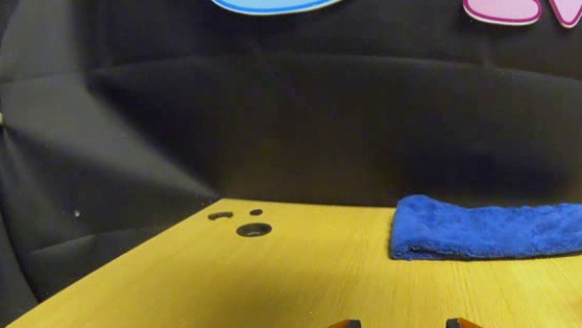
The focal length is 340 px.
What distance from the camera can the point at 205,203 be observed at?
0.68m

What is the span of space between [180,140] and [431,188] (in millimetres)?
457

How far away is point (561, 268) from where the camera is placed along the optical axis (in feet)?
0.90

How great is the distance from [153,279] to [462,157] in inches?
18.69

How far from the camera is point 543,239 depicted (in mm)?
322

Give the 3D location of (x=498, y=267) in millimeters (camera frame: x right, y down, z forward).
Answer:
(234, 142, 317)

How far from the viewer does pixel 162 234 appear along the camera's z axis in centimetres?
52.5

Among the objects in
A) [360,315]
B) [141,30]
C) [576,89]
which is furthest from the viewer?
[141,30]

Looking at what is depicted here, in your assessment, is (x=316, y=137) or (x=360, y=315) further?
(x=316, y=137)

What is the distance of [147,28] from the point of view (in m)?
0.52

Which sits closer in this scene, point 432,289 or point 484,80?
point 432,289

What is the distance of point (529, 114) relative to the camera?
0.39 metres

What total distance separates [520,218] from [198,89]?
22.41 inches

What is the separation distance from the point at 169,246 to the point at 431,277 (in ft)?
1.23

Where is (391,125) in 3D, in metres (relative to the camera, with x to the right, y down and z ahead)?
(0.147, -0.065, 0.475)

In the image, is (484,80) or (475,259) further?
(484,80)

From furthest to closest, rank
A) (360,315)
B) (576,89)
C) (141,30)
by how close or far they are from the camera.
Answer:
(141,30), (576,89), (360,315)

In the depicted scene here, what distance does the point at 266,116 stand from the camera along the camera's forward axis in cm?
53.4

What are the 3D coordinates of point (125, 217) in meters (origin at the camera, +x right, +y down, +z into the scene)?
(-0.371, 0.124, 0.661)

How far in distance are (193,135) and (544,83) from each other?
58.8 centimetres

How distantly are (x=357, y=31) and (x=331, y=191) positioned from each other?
29.7cm

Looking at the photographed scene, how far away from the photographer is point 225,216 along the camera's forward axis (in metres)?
0.61

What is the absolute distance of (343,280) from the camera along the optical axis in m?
0.35
